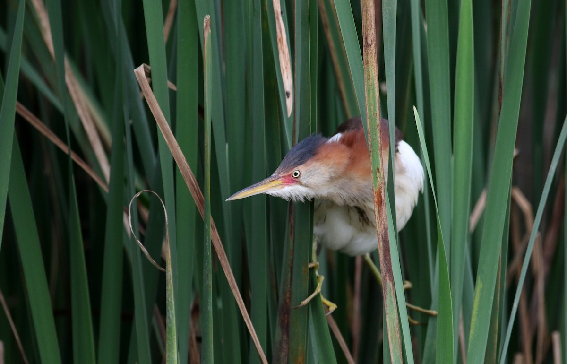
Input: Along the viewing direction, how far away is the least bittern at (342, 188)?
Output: 68.8 centimetres
